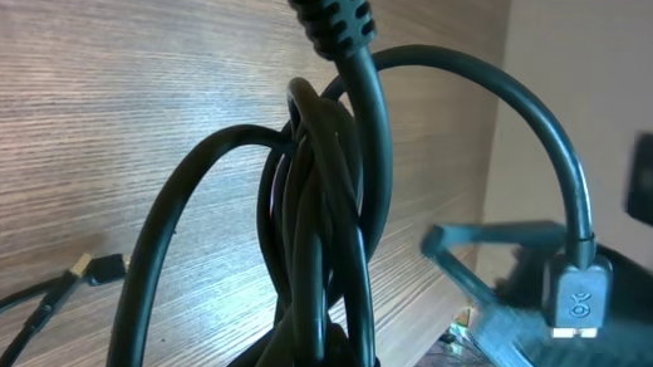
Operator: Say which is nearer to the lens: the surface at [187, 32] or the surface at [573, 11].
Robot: the surface at [187, 32]
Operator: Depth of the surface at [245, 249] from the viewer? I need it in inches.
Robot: around 13.1 inches
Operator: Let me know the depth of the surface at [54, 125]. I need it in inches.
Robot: around 8.2 inches
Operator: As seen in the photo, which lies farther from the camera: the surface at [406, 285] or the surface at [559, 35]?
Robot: the surface at [559, 35]
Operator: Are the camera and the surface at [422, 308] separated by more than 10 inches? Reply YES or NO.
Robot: YES
